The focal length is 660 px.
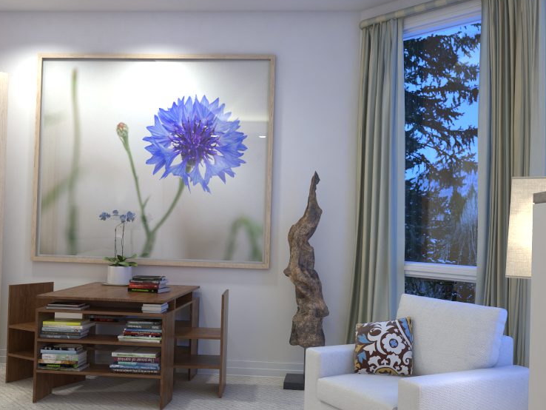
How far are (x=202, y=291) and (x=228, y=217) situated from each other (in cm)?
54

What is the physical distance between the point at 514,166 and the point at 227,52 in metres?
2.11

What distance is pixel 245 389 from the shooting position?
13.4 ft

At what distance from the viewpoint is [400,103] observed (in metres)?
4.14

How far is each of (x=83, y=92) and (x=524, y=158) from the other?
296 cm

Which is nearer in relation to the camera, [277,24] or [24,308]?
[24,308]

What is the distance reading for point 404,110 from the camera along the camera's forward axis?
4.14 meters

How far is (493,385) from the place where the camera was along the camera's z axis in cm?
260

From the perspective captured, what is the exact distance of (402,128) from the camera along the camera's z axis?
4.13 m

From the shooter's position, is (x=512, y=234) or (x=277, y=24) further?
(x=277, y=24)

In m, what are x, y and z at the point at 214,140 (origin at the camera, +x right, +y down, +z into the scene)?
(-0.40, -0.44, 4.52)

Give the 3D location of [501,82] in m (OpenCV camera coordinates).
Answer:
(1.25, -0.67, 3.59)

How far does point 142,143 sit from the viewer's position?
4.57 m

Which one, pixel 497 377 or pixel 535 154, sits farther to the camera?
pixel 535 154

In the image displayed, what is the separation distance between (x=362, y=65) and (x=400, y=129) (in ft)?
1.79

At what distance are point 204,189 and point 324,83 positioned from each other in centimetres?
109

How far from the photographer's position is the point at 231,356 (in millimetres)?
4471

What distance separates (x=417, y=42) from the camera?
4190 millimetres

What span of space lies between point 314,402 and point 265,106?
7.15 feet

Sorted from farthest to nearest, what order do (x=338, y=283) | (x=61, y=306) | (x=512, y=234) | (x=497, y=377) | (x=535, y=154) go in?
(x=338, y=283) > (x=61, y=306) > (x=535, y=154) > (x=497, y=377) > (x=512, y=234)

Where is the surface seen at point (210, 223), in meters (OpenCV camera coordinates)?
(-0.43, 0.13, 4.50)

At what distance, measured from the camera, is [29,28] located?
4694 millimetres

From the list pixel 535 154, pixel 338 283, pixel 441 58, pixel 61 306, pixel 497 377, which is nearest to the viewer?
pixel 497 377
